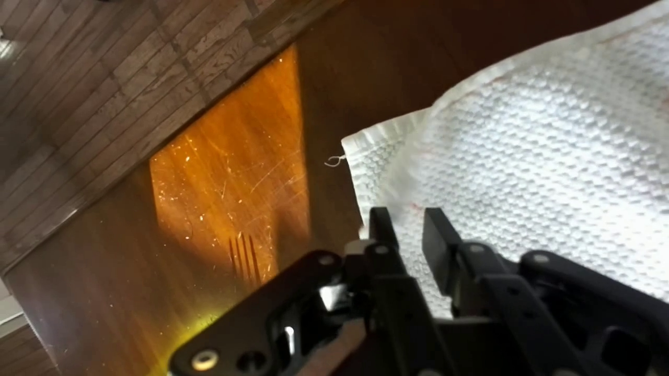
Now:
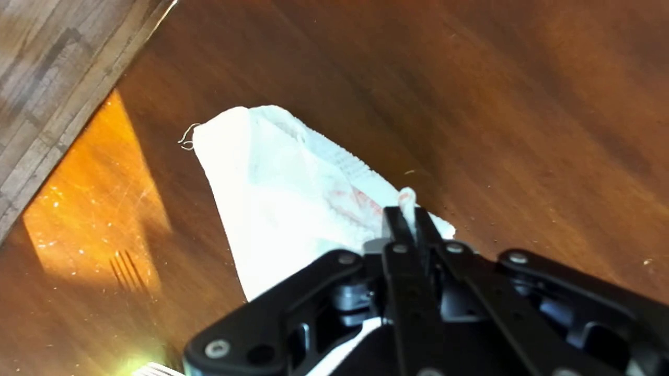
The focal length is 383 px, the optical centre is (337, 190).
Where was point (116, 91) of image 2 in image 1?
[294, 46]
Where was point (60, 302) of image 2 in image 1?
[167, 260]
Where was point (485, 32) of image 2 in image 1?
out of view
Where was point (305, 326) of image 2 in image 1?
on the gripper
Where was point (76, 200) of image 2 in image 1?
[210, 162]
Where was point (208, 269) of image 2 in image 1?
hidden
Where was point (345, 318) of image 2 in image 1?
moved
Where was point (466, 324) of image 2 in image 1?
on the gripper
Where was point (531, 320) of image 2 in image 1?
on the gripper
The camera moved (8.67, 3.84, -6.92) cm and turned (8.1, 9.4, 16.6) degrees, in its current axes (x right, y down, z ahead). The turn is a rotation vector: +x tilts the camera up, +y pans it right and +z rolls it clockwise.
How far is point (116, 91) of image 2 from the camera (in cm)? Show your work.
In image 1: (294, 46)
Lens distortion: small
Without the rotation = (294, 46) rotated by (-8.1, -9.4, -16.6) degrees = (200, 127)
Parallax in x = 200 - 116 = 84 px
Pixels from centre = 200 - 337 = -137 px
Depth = (focal length * move right - pixels from centre * move ahead) / parallax = (383 * 8.67 - (-137) * (-6.92)) / 84 = (3320.61 - 948.04) / 84 = 2372.57 / 84 = 28.2 cm
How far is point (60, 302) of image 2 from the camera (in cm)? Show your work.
In image 1: (167, 260)
Lens distortion: small
Without the rotation = (167, 260) rotated by (-8.1, -9.4, -16.6) degrees = (116, 389)
Parallax in y = 389 - 302 = 87 px
Pixels from centre = 389 - 190 = 199 px
Depth = (focal length * move down - pixels from centre * move ahead) / parallax = (383 * 3.84 - 199 * (-6.92)) / 87 = (1470.72 - (-1377.08)) / 87 = 2847.8 / 87 = 32.7 cm
